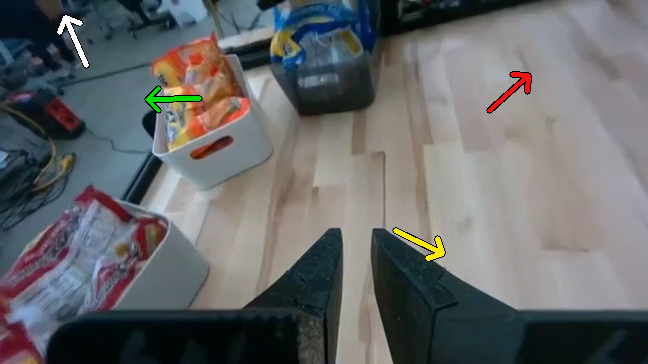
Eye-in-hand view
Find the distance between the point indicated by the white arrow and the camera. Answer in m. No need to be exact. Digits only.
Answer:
3.99
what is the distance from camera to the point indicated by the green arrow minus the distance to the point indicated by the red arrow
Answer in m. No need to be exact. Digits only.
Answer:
2.36
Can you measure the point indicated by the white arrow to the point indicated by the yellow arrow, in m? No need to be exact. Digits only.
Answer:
5.40
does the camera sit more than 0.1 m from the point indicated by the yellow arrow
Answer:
Yes
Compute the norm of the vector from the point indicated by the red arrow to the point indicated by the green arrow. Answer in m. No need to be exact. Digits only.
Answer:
3.01
